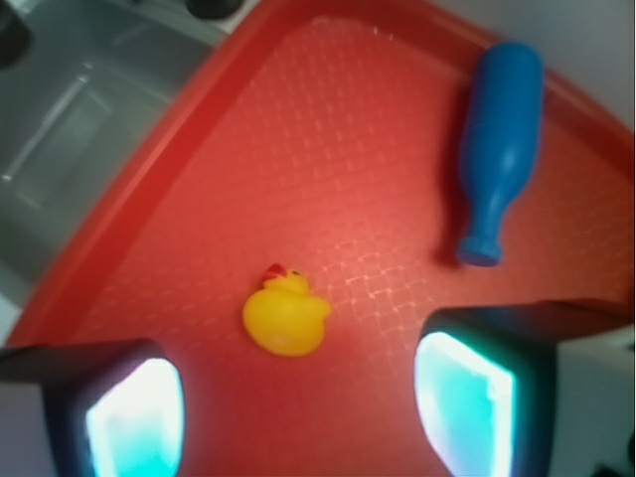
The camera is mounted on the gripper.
Relative to the camera, is the blue bowling pin at pixel column 503, row 150 farther off than the red tray at pixel column 329, row 150? (Y/N)
N
Compute the depth of the surface at column 225, row 333 in camera coordinates. (Unit: cm) Leave out the unit.
13.9
Is it the case that the surface at column 614, row 258 is closer to the camera than the yellow duck at pixel column 286, row 316? (Y/N)
N
how far is it the surface at column 614, row 258 to the surface at column 225, row 333
(Unit: cm) Leave out the unit.
19.6
Under 30 cm from the camera, the surface at column 422, row 185? (Y/N)
Y
How far into the scene is the surface at column 629, row 170, counting from the camera in cm? Leave out the unit.
16.3
